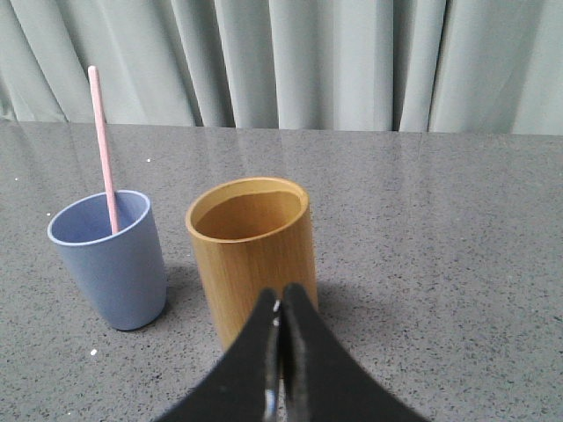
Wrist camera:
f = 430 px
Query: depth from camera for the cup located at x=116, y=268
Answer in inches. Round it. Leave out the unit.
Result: 13
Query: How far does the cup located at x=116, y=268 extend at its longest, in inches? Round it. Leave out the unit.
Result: 5
